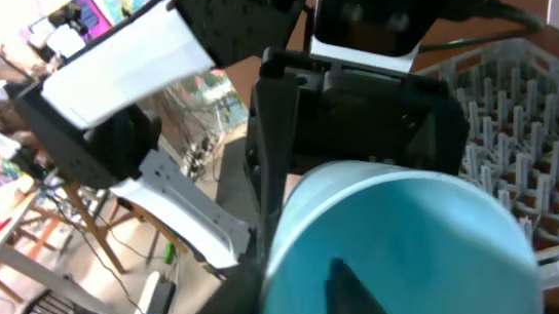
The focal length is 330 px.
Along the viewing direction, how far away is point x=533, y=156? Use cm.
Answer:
55.9 cm
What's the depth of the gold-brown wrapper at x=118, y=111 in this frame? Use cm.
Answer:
Gold-brown wrapper not visible
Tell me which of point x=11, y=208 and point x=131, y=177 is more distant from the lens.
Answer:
Point x=11, y=208
